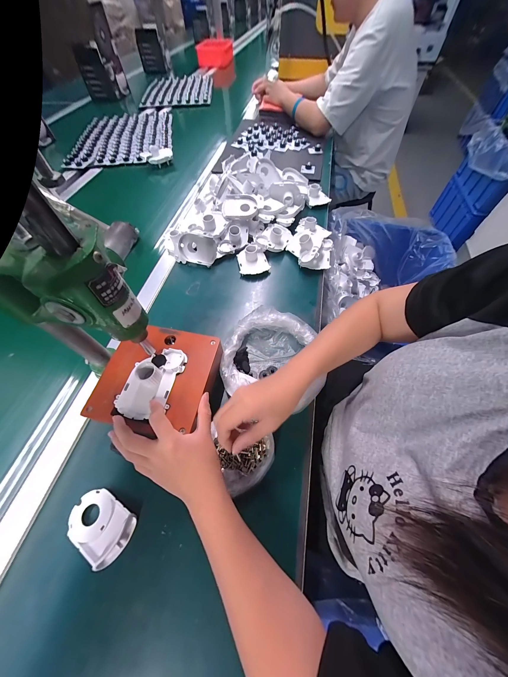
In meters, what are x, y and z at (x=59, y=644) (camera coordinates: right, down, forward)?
(-0.206, 0.325, 0.242)

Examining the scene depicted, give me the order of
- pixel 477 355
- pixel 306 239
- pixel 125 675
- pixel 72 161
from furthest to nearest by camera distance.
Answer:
pixel 72 161 > pixel 306 239 > pixel 125 675 > pixel 477 355

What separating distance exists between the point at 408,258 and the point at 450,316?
0.71 m

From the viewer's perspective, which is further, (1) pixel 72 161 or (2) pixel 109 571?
(1) pixel 72 161

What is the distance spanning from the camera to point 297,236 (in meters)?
0.55

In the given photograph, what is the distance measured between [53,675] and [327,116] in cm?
131.8

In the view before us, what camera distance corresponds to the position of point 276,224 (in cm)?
56.8

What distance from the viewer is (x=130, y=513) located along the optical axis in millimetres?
294

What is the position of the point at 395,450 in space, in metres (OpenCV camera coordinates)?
(0.153, 0.120, 0.247)

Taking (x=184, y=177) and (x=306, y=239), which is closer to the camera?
(x=306, y=239)

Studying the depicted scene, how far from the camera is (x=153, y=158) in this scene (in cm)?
74.1

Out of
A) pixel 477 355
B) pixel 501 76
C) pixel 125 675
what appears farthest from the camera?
pixel 501 76

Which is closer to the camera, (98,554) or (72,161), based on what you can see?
(98,554)

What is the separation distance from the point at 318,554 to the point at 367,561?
35.8cm

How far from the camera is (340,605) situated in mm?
361

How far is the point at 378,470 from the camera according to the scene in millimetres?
239

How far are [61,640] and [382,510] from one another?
0.36 m

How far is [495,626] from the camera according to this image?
0.12 meters

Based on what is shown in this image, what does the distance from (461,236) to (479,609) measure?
5.317 ft

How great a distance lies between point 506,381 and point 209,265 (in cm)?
50.3

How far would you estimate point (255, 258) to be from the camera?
532 millimetres

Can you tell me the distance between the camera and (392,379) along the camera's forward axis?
0.27 m

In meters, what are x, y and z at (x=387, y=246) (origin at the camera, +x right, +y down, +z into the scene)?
(0.497, -0.346, 0.855)
